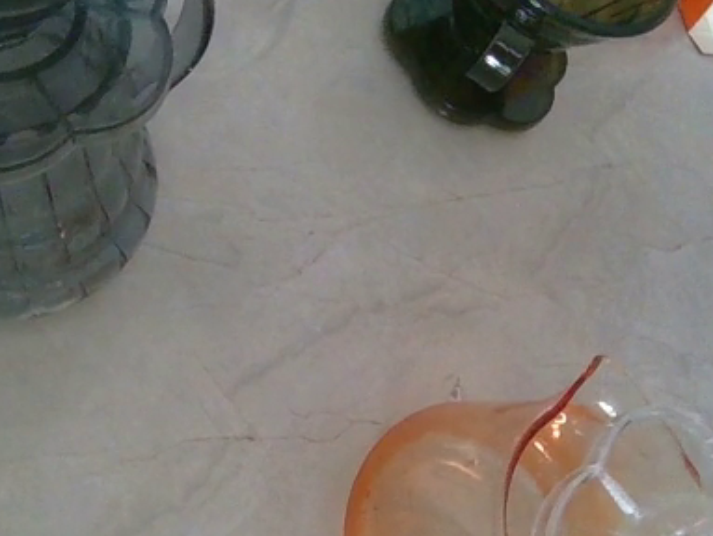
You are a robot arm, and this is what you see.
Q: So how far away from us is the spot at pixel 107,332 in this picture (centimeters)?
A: approximately 26 cm
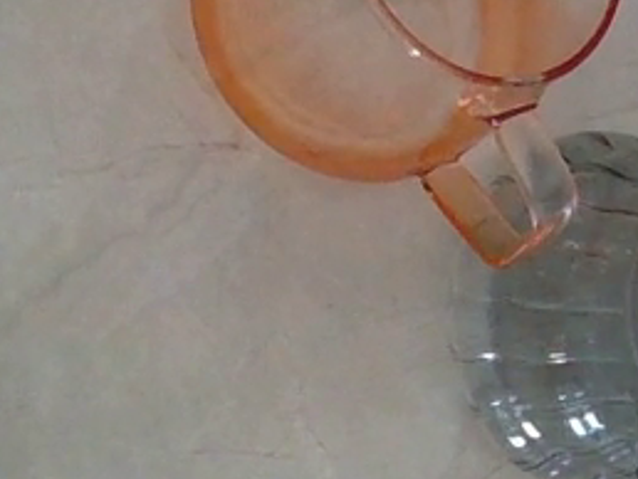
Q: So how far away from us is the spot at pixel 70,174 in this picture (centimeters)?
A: approximately 26 cm
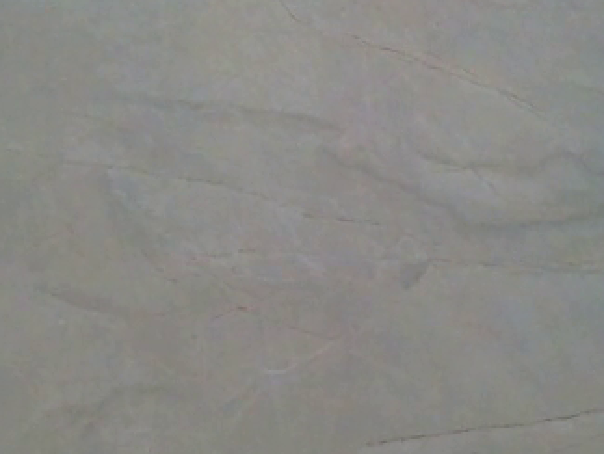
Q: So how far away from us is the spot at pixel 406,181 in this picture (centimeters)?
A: approximately 22 cm
